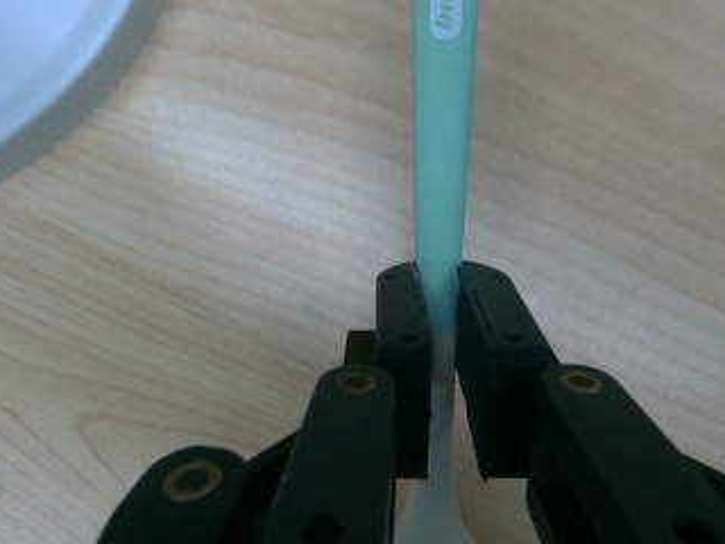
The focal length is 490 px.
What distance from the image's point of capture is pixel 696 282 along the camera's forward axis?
13.4 centimetres

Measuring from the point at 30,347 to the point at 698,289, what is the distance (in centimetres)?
19.0

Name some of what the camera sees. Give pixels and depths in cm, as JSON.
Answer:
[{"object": "mint-green handle", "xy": [442, 148], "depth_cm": 8.6}]

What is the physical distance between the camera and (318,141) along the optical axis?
5.84 inches

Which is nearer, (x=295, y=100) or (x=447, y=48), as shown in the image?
(x=447, y=48)

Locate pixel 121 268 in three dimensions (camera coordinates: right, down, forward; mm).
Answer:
(-69, -1, 146)

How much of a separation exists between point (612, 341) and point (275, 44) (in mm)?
134

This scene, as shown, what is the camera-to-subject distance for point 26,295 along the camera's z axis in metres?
0.147

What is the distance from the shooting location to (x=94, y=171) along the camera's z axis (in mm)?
151

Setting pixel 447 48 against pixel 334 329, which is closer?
pixel 447 48

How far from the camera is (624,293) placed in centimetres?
13.5

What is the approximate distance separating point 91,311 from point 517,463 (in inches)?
4.84

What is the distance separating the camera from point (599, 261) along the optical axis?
13.7 centimetres

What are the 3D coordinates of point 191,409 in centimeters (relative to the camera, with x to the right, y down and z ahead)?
(-4.7, 3.8, 13.8)

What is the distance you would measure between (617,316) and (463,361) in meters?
0.067

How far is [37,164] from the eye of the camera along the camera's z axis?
0.501ft

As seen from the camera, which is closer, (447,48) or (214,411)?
(447,48)

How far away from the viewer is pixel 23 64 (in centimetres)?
14.8
